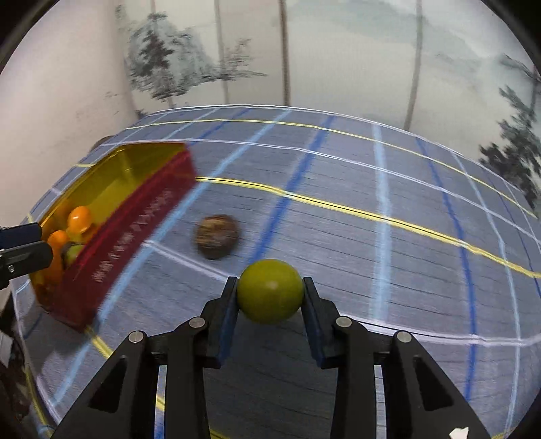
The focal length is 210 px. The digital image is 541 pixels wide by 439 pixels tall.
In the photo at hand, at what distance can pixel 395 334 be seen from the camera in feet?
0.209

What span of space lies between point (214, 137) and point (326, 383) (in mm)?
382

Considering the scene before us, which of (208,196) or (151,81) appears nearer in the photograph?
(208,196)

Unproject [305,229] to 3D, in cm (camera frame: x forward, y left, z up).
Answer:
(18.5, -3.3, 0.0)

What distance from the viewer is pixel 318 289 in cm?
14.5

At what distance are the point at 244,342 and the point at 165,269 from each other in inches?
3.64

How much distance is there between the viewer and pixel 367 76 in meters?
0.532

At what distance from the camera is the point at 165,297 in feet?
0.474

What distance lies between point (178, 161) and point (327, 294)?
0.195 meters

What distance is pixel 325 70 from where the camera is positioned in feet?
1.911

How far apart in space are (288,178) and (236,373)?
20.5 cm

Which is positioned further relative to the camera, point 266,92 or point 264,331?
point 266,92

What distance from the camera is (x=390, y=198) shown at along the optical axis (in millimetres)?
209

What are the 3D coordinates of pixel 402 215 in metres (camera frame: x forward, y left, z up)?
(0.190, -0.144, 0.015)

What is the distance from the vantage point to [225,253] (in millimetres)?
165

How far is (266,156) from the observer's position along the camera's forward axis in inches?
10.96

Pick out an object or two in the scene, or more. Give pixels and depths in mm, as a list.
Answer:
- brown fruit (216, 236): 156 mm
- green fruit (270, 290): 95 mm
- tin (135, 223): 167 mm
- bench (372, 243): 169 mm

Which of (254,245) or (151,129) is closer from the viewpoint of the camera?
(254,245)
